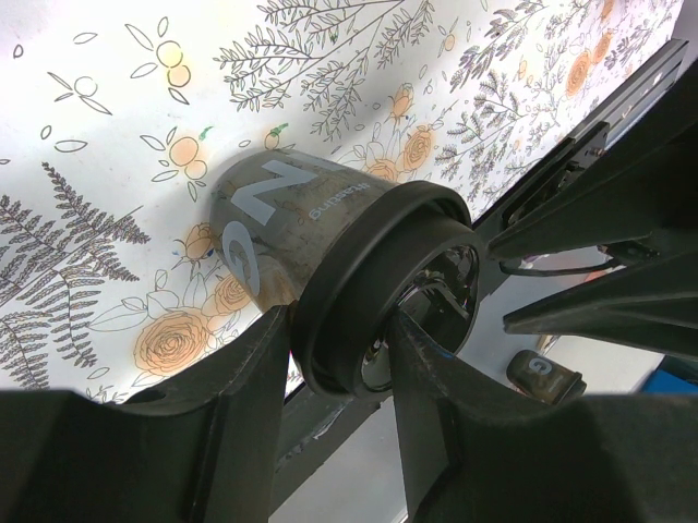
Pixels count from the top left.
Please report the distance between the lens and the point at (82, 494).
3.6 centimeters.
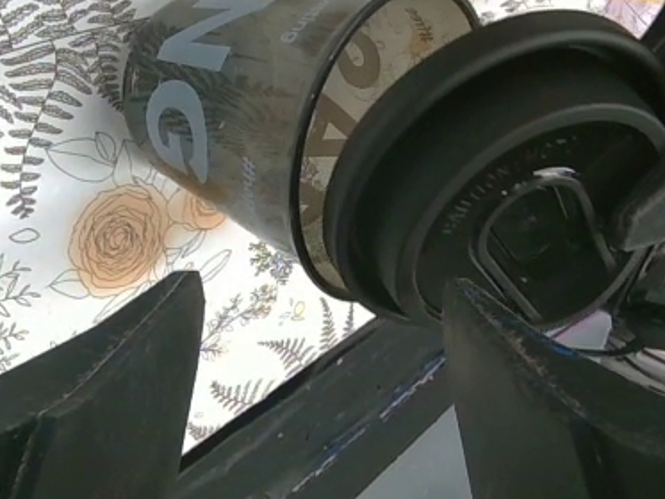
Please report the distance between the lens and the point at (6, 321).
22.0 centimeters.
